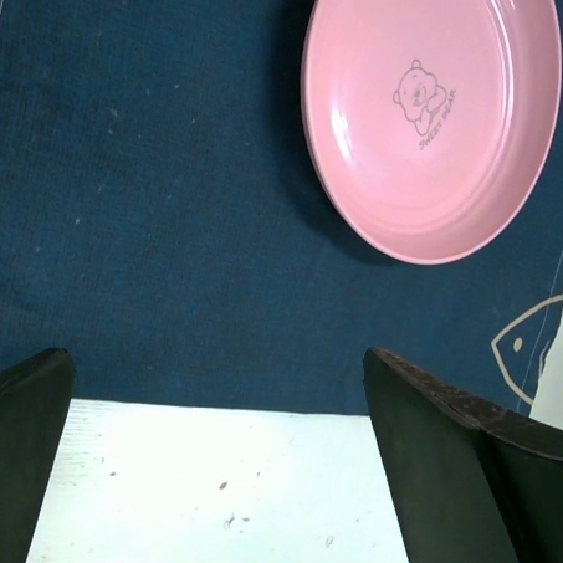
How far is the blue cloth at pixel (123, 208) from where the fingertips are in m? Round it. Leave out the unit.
0.12
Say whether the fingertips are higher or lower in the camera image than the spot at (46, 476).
higher
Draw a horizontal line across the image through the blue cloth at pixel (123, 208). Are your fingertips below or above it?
below
